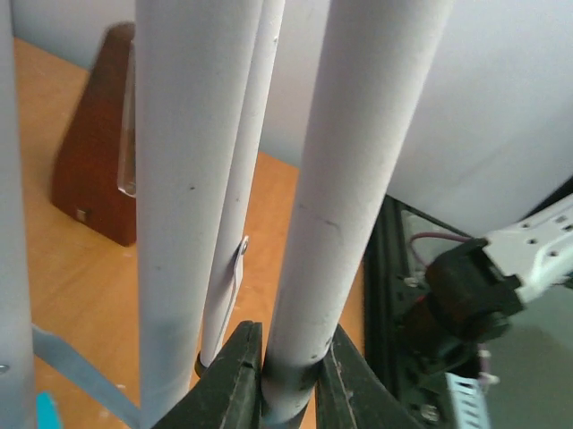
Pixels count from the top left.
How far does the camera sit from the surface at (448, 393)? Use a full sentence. The surface at (448, 393) appears at a camera distance of 15.4in.
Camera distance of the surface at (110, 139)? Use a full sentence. The scene depth at the surface at (110, 139) is 12.2in.
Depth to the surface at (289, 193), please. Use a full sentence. In camera coordinates, the surface at (289, 193) has a depth of 22.0in.
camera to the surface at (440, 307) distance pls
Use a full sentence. The camera sees the surface at (440, 307) at a depth of 14.2in.
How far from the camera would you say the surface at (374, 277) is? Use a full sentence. Along the camera's viewing axis, the surface at (374, 277) is 19.5in out.
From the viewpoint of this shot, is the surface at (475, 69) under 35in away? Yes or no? Yes.
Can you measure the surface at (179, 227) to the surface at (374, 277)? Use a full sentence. Measured point to point, the surface at (179, 227) and the surface at (374, 277) are 18.0in apart.
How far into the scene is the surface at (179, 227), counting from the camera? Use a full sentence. The range from the camera to the surface at (179, 227) is 2.8in.
